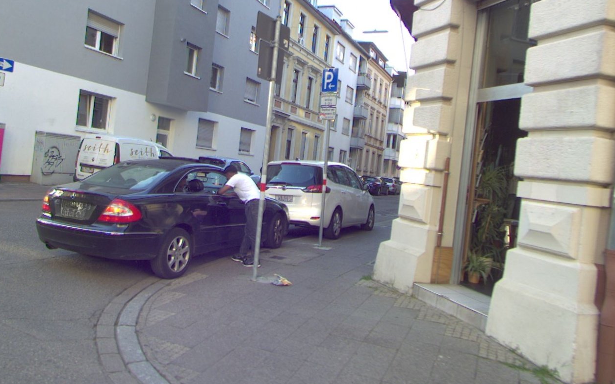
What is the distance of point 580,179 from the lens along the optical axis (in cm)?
424

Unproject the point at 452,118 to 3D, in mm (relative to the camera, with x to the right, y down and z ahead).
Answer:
(1676, -831, 5871)

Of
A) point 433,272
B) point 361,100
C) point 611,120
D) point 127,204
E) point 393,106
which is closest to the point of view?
point 611,120

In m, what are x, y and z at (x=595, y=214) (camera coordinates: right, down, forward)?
(2.31, 0.17, 4.25)

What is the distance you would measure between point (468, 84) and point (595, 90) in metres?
1.84

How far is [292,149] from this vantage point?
3265cm

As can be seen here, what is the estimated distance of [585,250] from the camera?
425 centimetres

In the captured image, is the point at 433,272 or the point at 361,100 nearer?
the point at 433,272

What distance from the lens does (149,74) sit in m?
18.2

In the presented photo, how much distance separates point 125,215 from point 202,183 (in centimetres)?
174

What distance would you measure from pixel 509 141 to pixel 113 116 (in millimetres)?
13250

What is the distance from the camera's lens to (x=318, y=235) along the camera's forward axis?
11008 millimetres

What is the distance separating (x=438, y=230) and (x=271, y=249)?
3185 millimetres

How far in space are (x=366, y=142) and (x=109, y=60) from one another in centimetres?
3514

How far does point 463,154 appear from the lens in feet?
19.6

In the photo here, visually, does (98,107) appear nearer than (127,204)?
No

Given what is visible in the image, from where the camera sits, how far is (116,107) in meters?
17.0

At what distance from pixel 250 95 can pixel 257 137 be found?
7.80 feet

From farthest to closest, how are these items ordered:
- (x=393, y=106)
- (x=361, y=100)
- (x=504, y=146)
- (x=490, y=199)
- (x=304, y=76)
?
(x=393, y=106) → (x=361, y=100) → (x=304, y=76) → (x=504, y=146) → (x=490, y=199)

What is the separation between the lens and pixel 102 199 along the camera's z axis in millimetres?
5240

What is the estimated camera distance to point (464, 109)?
5.92 metres

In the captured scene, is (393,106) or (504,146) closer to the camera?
(504,146)

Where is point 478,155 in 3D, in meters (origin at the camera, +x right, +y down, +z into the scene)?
(2.07, -0.44, 6.21)
